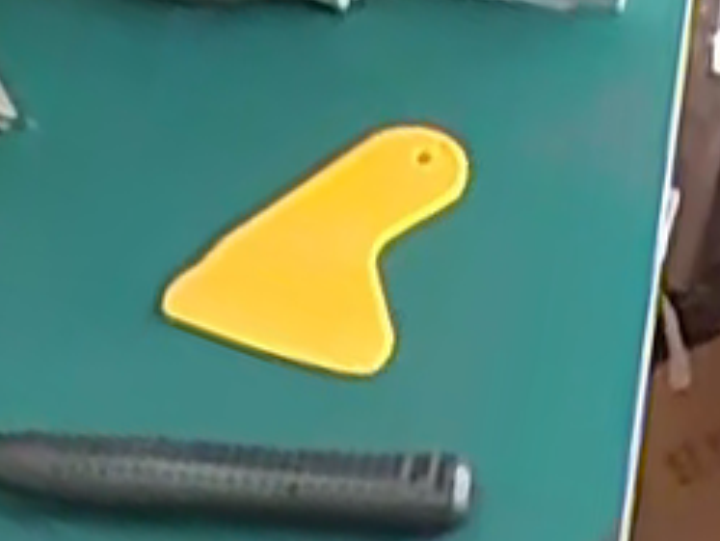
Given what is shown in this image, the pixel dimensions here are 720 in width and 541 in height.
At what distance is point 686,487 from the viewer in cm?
119.2

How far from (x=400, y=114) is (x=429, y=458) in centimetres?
15.4

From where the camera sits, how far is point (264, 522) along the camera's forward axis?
0.532m

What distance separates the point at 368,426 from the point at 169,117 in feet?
0.500

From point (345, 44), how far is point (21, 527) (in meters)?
0.217

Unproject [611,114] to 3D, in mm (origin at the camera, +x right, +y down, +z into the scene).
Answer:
(84, -52, 653)

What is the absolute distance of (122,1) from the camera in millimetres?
692

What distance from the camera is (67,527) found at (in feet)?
1.765

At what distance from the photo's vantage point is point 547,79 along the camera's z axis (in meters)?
0.658

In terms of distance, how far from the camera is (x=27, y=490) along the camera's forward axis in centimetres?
53.9

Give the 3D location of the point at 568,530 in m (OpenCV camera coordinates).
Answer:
(0.056, 0.069, 0.524)

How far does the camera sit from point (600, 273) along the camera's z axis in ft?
1.930

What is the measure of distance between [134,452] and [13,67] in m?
0.188

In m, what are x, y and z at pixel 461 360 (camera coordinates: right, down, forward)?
(0.029, 0.026, 0.564)

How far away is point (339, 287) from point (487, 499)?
0.316ft

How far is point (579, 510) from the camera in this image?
52.9 centimetres

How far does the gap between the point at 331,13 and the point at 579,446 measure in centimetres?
20.5

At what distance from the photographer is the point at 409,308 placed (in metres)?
0.587
